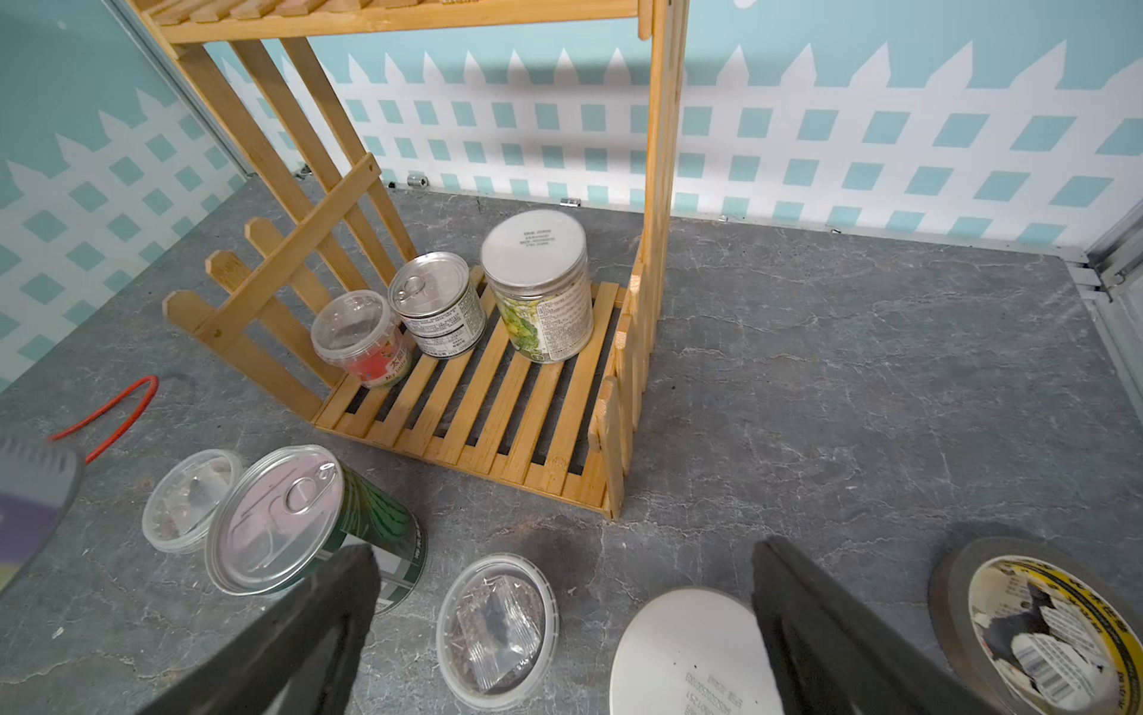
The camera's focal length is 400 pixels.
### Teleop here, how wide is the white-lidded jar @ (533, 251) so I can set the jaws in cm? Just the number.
7.7

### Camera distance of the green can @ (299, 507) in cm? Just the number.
22.6

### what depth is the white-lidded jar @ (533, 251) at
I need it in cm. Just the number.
31.8

